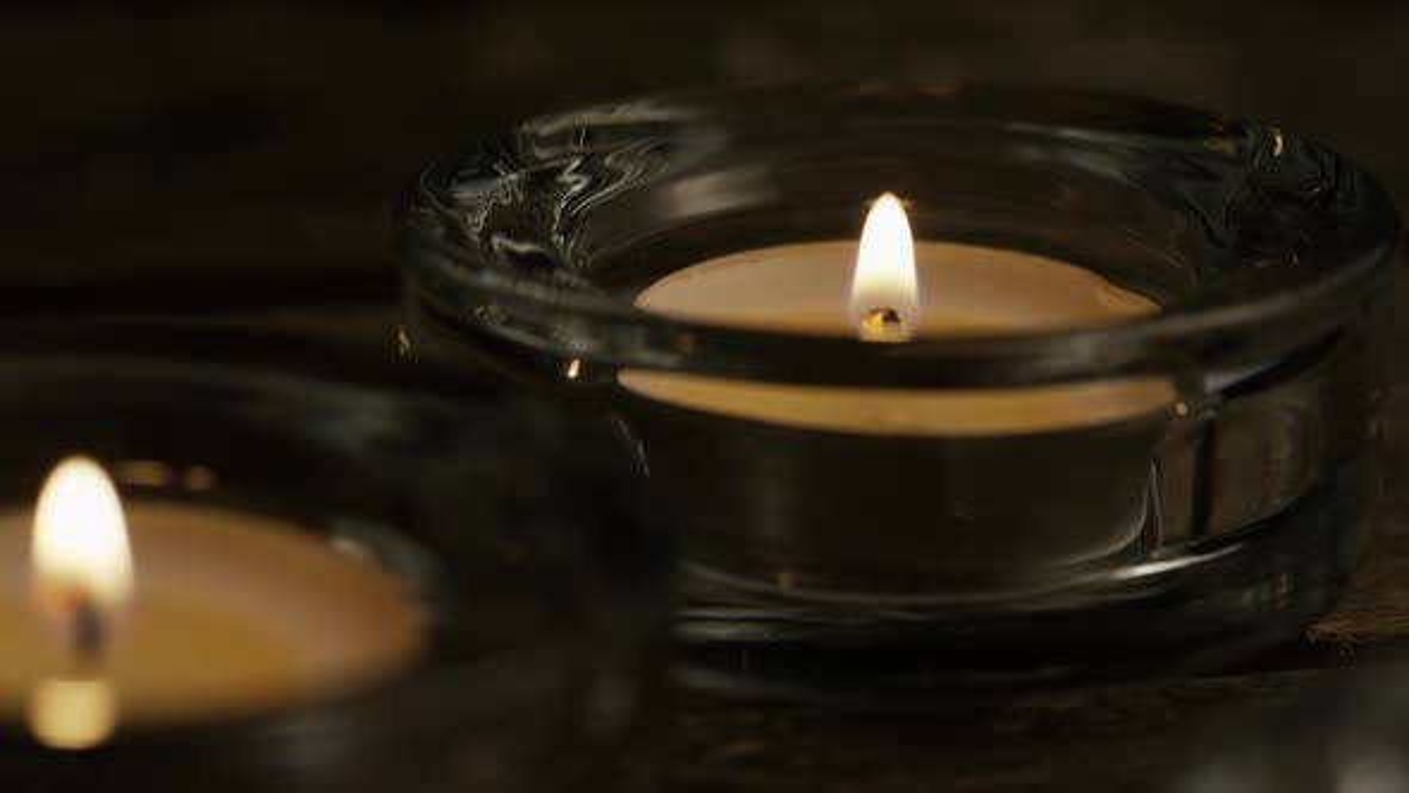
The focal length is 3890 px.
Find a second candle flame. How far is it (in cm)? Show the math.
Location: (82, 552)
Edges: (75, 457), (87, 653)
Span in pixels = sqrt((87 - 75)^2 + (653 - 457)^2) = 196 px
True span: about 1.2 cm
Distance = focal length * true span / span in pixels = 3890 * 1.2 / 196 = 23.8 cm
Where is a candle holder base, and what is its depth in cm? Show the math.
Location: (1035, 626)
Edges: (681, 674), (1350, 569)
Span in pixels = sqrt((1350 - 681)^2 + (674 - 569)^2) = 677 px
True span: about 4.3 cm
Distance = focal length * true span / span in pixels = 3890 * 4.3 / 677 = 24.7 cm
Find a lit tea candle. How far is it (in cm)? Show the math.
Location: (896, 314)
Edges: (638, 304), (1168, 385)
Span in pixels = sqrt((1168 - 638)^2 + (385 - 304)^2) = 536 px
True span: about 3.9 cm
Distance = focal length * true span / span in pixels = 3890 * 3.9 / 536 = 28.3 cm
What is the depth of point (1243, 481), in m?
0.253
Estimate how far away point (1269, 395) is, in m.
0.252
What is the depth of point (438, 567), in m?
0.241
